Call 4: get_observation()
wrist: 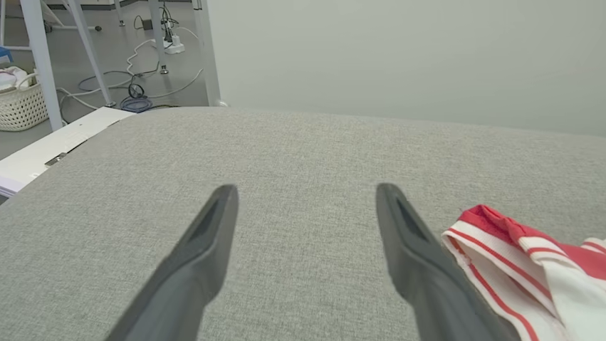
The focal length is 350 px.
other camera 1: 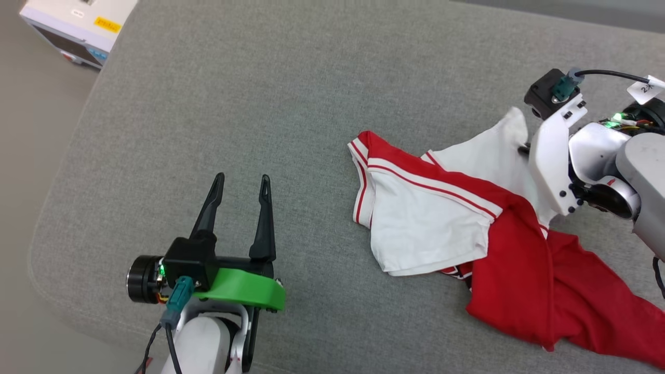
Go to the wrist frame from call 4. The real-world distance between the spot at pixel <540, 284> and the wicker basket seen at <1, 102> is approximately 57 inches.
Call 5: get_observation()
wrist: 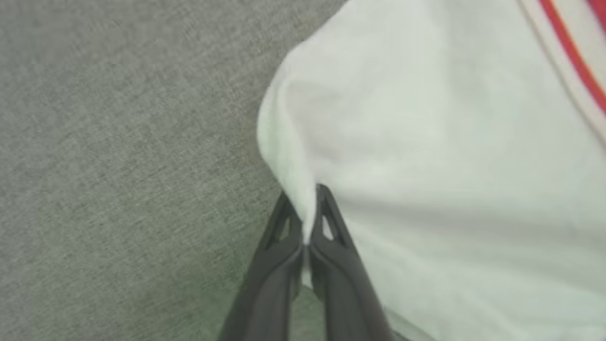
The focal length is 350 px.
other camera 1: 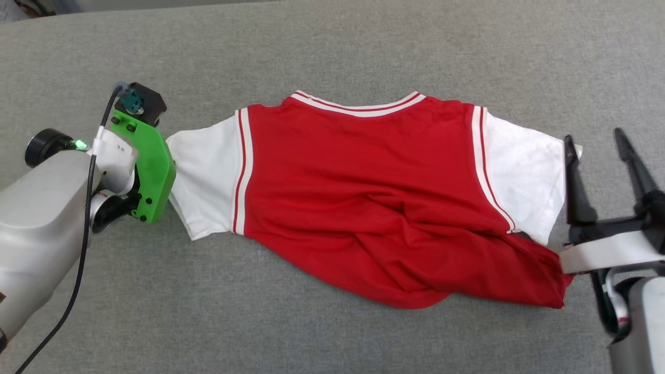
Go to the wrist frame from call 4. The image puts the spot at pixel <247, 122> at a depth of 16 inches.
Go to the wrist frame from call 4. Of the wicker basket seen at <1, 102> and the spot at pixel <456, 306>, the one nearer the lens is the spot at pixel <456, 306>.
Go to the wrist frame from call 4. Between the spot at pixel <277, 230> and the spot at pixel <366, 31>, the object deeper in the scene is the spot at pixel <366, 31>.
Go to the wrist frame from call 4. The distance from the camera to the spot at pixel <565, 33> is 21 inches.
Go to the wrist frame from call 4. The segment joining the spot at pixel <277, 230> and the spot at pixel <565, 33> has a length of 22 inches.
